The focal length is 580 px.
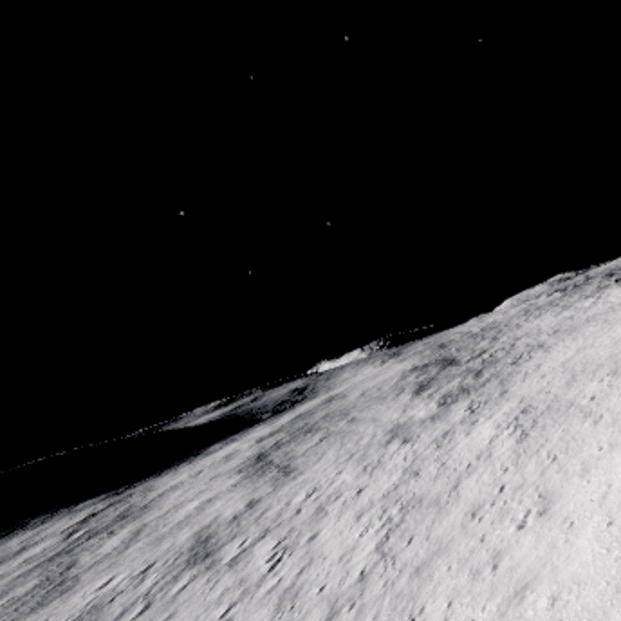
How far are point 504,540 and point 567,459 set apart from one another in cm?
326

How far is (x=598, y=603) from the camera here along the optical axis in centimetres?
788

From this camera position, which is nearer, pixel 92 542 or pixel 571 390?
pixel 571 390

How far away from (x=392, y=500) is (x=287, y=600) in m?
5.05

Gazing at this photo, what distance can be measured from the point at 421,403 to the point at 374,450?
23.5 feet

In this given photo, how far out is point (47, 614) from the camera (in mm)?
32137

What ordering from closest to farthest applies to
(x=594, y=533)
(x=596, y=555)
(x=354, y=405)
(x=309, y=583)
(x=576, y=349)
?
(x=596, y=555)
(x=594, y=533)
(x=309, y=583)
(x=576, y=349)
(x=354, y=405)

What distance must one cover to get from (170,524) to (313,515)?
1759 cm

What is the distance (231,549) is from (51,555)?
2829cm

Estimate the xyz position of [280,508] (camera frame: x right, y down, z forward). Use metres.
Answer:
(-1.38, 10.08, 28.68)

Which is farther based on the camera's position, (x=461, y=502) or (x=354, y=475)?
(x=354, y=475)

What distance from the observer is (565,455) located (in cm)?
1419

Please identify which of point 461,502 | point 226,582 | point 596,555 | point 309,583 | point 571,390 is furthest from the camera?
point 226,582

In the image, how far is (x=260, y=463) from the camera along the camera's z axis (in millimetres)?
44165

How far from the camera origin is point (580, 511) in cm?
1093

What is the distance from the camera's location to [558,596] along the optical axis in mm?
8738

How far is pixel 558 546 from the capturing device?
10.3 m

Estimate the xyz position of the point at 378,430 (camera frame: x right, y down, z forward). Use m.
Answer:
(4.24, 7.47, 34.38)

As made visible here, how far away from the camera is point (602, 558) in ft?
29.2

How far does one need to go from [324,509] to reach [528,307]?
54024mm

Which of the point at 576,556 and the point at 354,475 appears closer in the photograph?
the point at 576,556

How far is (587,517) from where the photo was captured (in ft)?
34.5

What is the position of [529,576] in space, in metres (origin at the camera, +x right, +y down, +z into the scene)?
(4.12, 5.04, 9.93)
